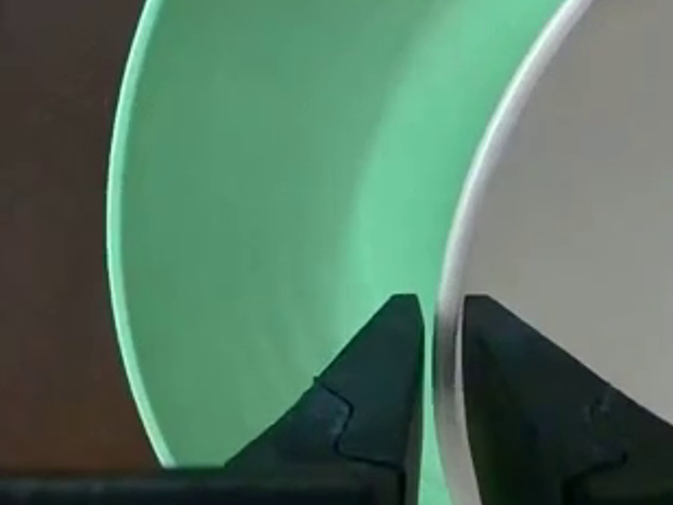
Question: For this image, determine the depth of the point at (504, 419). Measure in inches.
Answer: 3.2 in

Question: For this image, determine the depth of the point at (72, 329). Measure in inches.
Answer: 7.1 in

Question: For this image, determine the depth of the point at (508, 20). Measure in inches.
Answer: 6.4 in

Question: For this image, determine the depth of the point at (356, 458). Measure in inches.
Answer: 2.4 in

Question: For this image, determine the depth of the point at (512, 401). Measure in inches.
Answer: 3.0 in

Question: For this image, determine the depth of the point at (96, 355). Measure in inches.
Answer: 7.2 in

